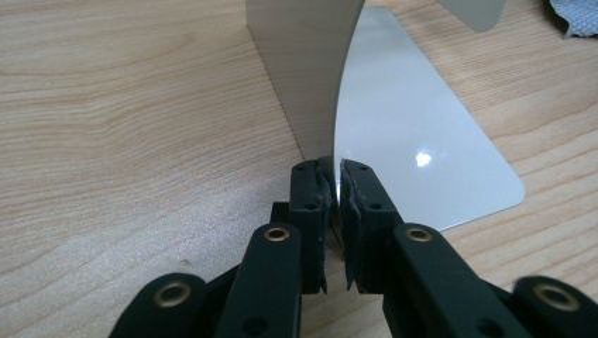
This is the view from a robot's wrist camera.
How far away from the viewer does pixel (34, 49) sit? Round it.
6 inches.
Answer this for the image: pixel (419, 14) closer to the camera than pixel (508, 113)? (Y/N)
N.
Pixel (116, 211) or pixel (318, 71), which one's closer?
Pixel (318, 71).
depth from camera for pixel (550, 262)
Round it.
4 inches.
